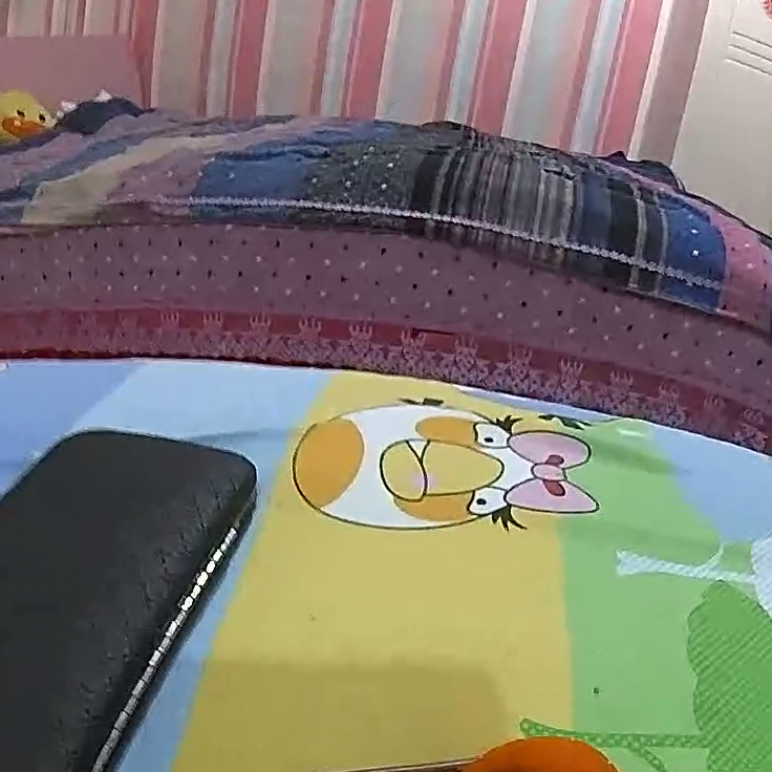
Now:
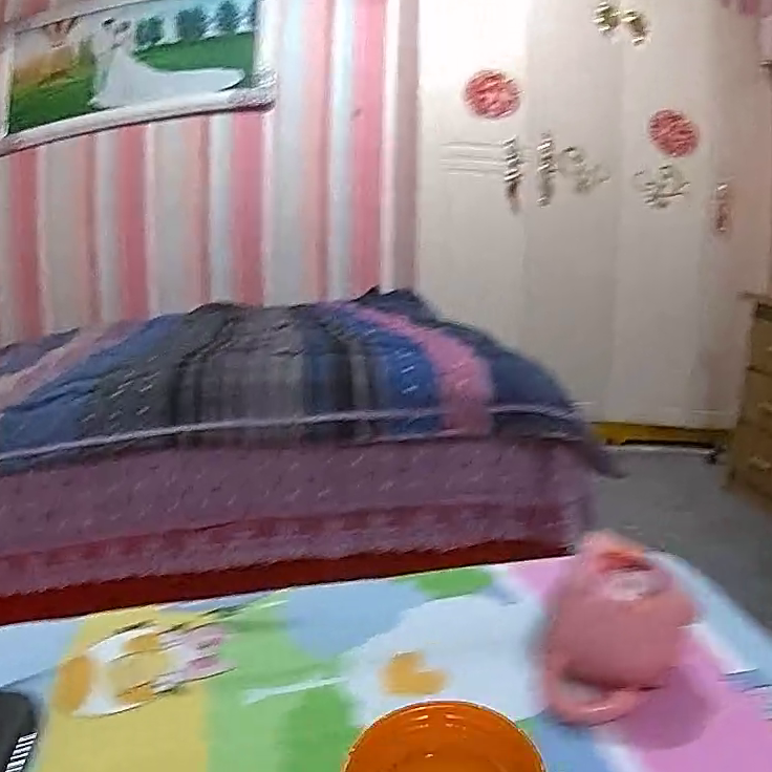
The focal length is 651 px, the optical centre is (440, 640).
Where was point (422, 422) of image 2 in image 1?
[699, 291]
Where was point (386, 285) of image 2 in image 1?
[633, 155]
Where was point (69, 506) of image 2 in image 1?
[270, 269]
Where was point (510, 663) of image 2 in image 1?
out of view
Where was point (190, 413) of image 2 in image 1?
[438, 203]
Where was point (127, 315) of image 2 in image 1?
[349, 114]
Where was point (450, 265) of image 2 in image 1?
[706, 156]
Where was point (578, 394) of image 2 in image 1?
out of view
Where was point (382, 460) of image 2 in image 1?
[645, 317]
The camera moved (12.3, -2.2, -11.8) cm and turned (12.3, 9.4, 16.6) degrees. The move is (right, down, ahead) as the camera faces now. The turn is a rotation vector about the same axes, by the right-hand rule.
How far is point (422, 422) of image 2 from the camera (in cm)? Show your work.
Same point in image 1: (699, 291)
Lens distortion: too large to triangulate
Estimated depth: about 98.2 cm
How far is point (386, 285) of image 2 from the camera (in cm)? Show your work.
Same point in image 1: (633, 155)
Lens distortion: too large to triangulate
Estimated depth: about 258.0 cm
